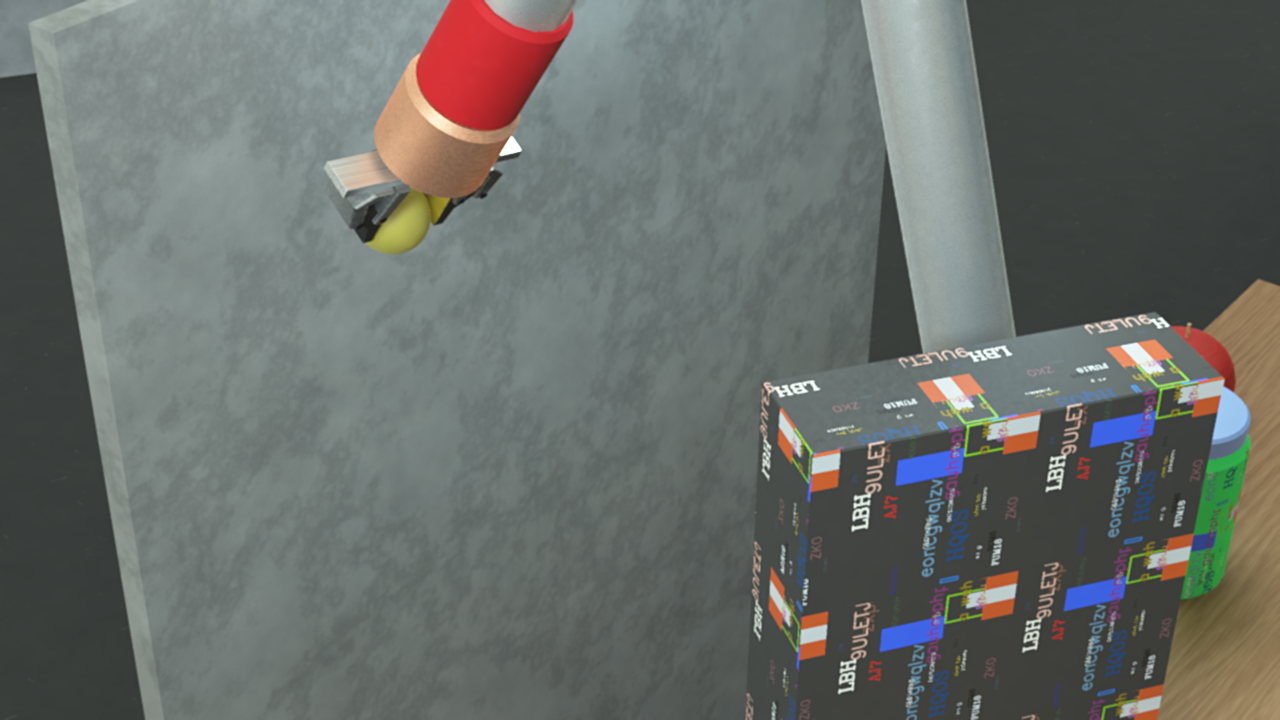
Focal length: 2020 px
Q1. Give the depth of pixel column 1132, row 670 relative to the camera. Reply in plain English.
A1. Seen from the camera, pixel column 1132, row 670 lies at a depth of 0.98 metres.

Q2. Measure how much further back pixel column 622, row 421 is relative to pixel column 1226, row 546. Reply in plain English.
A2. Behind pixel column 1226, row 546, at a greater camera distance, sits pixel column 622, row 421, by 0.34 metres.

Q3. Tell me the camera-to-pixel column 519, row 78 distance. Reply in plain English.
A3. The distance from the camera to pixel column 519, row 78 is 0.95 metres.

